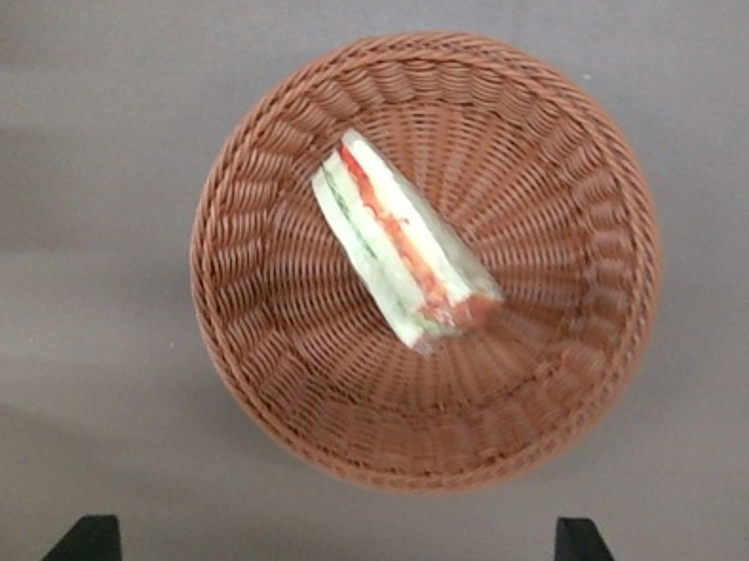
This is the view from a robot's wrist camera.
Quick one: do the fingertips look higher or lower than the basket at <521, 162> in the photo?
Lower.
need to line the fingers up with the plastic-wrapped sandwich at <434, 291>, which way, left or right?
Right.
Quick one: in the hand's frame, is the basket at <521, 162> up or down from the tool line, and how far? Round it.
Up by 8 centimeters.
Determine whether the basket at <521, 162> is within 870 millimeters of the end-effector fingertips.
Yes.
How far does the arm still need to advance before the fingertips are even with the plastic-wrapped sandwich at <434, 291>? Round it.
23 centimeters.
